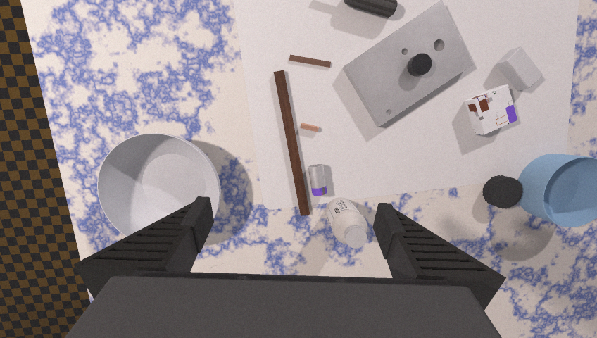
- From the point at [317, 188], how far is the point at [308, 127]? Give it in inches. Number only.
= 4
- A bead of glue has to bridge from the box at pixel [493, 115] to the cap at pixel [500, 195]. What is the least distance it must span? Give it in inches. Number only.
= 4
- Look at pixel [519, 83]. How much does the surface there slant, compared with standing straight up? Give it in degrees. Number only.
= 1
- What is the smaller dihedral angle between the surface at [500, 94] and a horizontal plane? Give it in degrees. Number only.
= 0
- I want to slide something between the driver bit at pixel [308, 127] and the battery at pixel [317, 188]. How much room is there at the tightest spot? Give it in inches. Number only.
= 2
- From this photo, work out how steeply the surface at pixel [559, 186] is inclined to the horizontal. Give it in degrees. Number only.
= 0
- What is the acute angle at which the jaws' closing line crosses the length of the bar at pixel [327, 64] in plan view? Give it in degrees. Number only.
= 7
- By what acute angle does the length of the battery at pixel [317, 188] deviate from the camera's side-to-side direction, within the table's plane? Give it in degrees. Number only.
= 81
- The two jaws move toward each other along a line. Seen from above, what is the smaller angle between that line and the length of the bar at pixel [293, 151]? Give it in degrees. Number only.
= 78
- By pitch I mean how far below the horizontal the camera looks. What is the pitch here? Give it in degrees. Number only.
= 79
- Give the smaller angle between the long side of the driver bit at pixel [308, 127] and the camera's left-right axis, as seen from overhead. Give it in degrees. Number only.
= 13
